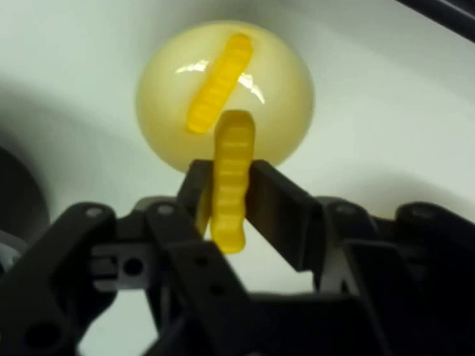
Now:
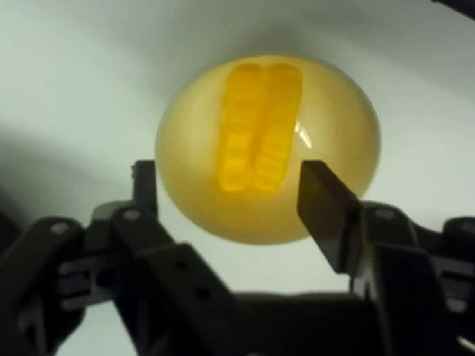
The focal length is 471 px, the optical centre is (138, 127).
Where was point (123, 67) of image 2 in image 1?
[111, 32]
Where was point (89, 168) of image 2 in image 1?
[83, 116]
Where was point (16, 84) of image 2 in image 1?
[22, 44]
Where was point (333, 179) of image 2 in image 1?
on the gripper
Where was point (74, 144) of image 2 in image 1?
[71, 96]
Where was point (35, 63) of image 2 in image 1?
[38, 26]
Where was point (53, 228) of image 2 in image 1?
on the gripper
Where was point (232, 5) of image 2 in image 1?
out of view
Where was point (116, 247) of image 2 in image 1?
on the gripper
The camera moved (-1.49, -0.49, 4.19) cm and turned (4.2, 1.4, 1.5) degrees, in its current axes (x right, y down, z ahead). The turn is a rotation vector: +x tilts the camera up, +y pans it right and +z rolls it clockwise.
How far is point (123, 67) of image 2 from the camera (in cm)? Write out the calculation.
In image 1: (111, 32)
Lens distortion: small
Corrected for the turn = (111, 32) rotated by (-4.2, -1.4, -1.5) degrees = (98, 68)
Disparity in x = 98 − 123 = -25 px
Pixels from centre = 98 − 138 = -40 px
Depth = (focal length × move right − pixels from centre × move ahead) ÷ disparity = (471 × (-1.49) − (-40) × 4.19) ÷ (-25) = (-701.79 − (-167.6)) ÷ (-25) = -534.19 ÷ (-25) = 21.4 cm
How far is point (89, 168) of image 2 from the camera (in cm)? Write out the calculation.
In image 1: (83, 116)
Lens distortion: small
Corrected for the turn = (83, 116) rotated by (-4.2, -1.4, -1.5) degrees = (71, 152)
Disparity in x = 71 − 89 = -18 px
Pixels from centre = 71 − 138 = -67 px
Depth = (focal length × move right − pixels from centre × move ahead) ÷ disparity = (471 × (-1.49) − (-67) × 4.19) ÷ (-18) = (-701.79 − (-280.73)) ÷ (-18) = -421.06 ÷ (-18) = 23.4 cm
